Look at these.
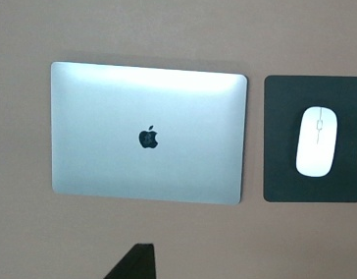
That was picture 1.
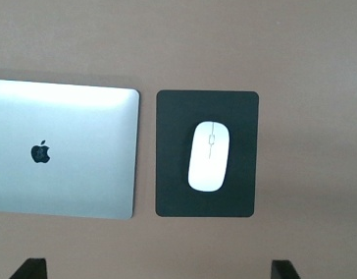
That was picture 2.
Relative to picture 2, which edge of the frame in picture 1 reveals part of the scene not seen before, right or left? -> left
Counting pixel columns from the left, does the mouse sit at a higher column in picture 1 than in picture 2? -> yes
